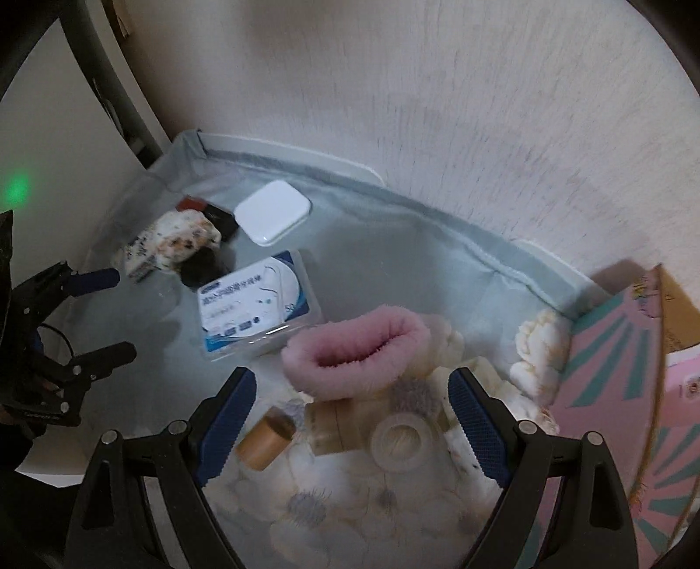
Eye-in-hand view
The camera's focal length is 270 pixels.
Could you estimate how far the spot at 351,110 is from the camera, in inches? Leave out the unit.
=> 5.8
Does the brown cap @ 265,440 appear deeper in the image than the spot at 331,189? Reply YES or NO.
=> NO
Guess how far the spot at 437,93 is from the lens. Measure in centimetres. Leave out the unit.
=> 11.2
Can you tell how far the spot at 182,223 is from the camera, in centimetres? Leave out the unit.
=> 16.2
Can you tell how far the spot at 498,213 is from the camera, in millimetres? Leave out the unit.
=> 162
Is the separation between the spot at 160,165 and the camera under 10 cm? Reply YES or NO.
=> NO
